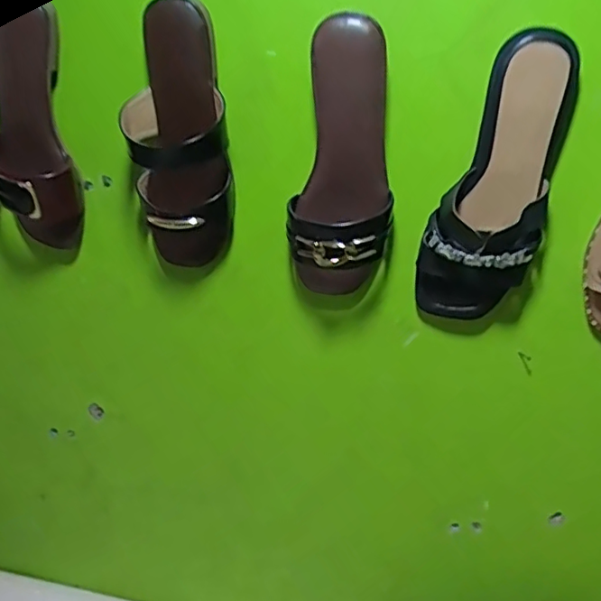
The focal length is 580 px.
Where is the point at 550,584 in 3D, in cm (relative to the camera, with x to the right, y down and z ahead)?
(30.5, 34.7, 71.2)

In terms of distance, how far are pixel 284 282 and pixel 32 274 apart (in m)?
0.286

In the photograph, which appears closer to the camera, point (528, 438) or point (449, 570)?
point (528, 438)

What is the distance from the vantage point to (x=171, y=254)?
570mm

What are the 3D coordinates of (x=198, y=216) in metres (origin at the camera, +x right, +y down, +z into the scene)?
(-0.091, -0.075, 0.521)

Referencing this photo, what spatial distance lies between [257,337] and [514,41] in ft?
1.242

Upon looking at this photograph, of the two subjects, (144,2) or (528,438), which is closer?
(144,2)

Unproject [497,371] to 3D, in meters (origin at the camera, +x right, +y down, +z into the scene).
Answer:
(0.202, 0.072, 0.596)

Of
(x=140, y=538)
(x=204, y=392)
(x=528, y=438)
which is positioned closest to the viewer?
(x=528, y=438)

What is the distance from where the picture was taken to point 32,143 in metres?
0.468

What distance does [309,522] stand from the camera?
0.765 metres

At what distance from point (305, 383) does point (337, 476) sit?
0.465 feet

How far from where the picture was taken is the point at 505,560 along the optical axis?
27.83 inches

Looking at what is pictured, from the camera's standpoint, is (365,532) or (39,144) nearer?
(39,144)

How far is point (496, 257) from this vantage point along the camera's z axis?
49.2cm

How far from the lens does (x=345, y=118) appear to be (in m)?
0.481

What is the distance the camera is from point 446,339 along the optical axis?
0.587m

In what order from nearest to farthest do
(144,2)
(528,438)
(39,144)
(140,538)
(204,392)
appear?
1. (144,2)
2. (39,144)
3. (528,438)
4. (204,392)
5. (140,538)

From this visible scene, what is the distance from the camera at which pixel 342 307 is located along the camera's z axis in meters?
0.589

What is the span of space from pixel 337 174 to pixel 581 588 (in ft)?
1.918

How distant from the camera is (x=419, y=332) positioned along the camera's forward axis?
1.925 ft

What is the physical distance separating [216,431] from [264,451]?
0.067 metres

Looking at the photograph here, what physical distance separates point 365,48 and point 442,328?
0.902 feet
